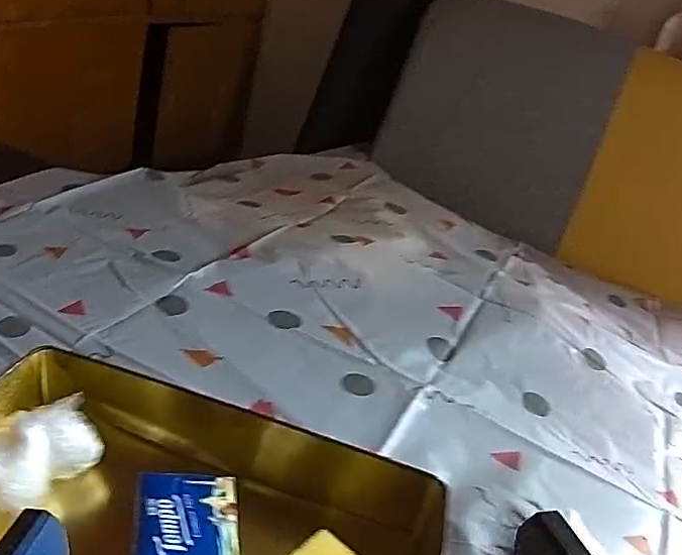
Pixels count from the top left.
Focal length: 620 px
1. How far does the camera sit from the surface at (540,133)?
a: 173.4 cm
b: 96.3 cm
b
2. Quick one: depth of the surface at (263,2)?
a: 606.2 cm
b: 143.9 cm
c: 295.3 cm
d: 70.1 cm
b
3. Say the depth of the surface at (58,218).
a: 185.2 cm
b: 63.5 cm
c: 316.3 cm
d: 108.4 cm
b
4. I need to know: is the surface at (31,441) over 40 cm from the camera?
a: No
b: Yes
a
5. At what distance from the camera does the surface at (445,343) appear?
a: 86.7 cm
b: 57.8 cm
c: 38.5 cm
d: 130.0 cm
b
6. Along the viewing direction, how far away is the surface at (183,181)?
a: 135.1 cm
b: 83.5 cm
b
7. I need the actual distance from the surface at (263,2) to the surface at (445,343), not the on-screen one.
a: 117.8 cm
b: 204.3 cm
a
